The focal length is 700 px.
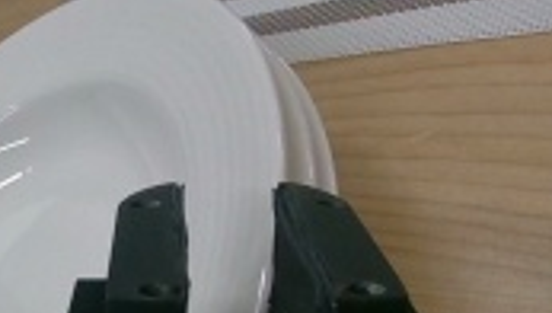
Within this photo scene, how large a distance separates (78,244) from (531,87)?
0.435 ft

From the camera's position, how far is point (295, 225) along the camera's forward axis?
0.091 metres

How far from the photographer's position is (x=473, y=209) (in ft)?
0.544

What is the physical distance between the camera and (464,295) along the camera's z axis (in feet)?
0.506

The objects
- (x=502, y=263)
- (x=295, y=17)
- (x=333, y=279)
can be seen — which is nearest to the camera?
(x=333, y=279)

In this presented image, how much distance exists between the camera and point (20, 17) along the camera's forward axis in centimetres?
40.2

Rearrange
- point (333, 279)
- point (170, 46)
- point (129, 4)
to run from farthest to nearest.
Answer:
point (129, 4)
point (170, 46)
point (333, 279)

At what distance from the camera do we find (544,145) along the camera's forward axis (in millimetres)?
166

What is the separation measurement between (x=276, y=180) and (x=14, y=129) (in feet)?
0.463

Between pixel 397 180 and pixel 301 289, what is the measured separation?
0.103 metres

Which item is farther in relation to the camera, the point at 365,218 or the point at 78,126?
the point at 78,126

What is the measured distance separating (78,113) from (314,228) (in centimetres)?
14.2

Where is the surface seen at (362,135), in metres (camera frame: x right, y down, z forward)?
(0.023, -0.005, 0.197)

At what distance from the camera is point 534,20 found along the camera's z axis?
7.39 inches

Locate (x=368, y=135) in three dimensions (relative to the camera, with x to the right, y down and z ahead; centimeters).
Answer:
(2.4, -0.5, 19.6)

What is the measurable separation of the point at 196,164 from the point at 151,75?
45mm

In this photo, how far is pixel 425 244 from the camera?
166mm

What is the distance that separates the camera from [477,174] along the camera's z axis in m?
0.170

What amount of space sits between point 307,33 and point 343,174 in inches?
2.47

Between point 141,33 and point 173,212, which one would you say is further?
point 141,33

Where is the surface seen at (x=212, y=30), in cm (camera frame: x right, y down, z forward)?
(-1.6, -3.1, 17.1)

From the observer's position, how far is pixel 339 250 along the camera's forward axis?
84mm

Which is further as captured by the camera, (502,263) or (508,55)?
(508,55)
